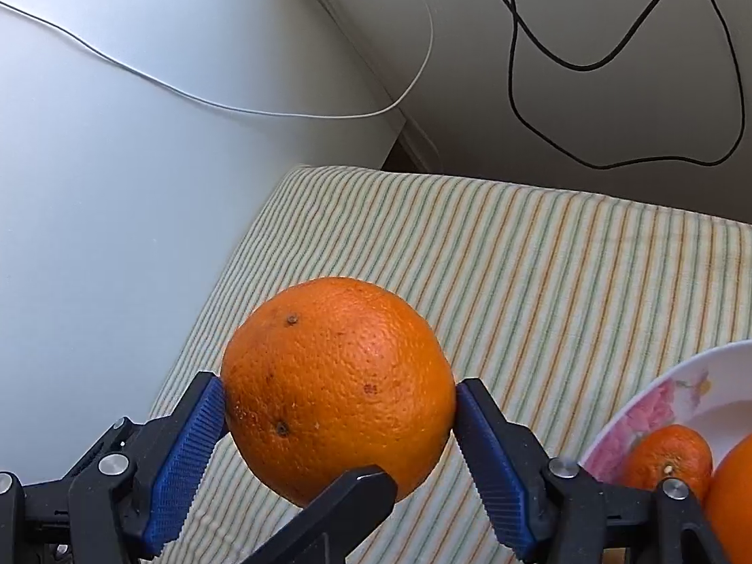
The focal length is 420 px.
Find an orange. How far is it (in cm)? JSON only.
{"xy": [336, 378], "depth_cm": 9.8}
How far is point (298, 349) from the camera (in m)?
0.104
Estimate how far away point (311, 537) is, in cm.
7.3
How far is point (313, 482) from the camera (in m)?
0.096
